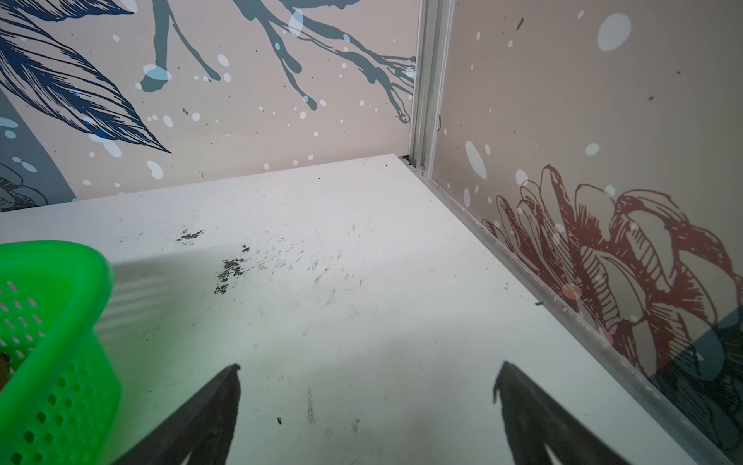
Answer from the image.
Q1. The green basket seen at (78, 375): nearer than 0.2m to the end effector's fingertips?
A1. yes

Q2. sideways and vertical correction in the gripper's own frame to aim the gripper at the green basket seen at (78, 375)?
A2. 0.155m left, then 0.041m down

